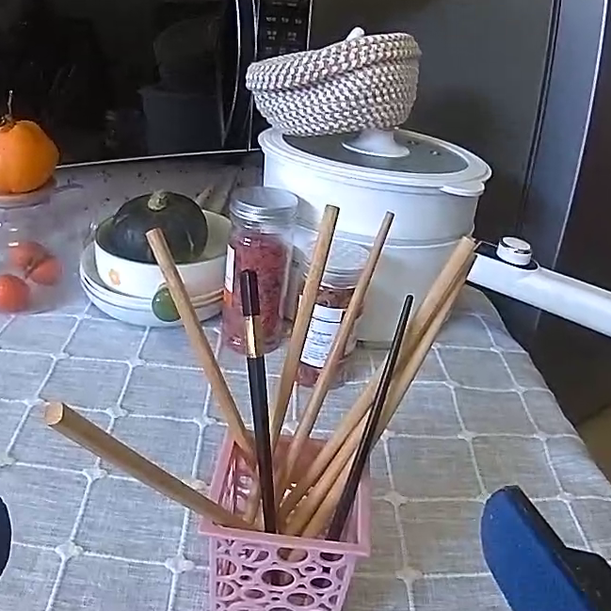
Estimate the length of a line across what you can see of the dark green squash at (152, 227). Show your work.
Physical span ≈ 11.2 cm
Edge pixels: (99, 227), (207, 227)
Span in the image = 207 - 99 = 108 px
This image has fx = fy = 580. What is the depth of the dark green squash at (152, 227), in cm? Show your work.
Depth = focal length · physical span / span in the image = 580 · 11.2 / 108 = 60.1 cm
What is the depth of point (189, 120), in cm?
67.5
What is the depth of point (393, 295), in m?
0.523
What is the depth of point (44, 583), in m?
0.315
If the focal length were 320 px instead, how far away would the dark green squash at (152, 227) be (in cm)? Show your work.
Depth = focal length · physical span / span in the image = 320 · 11.2 / 108 = 33.2 cm
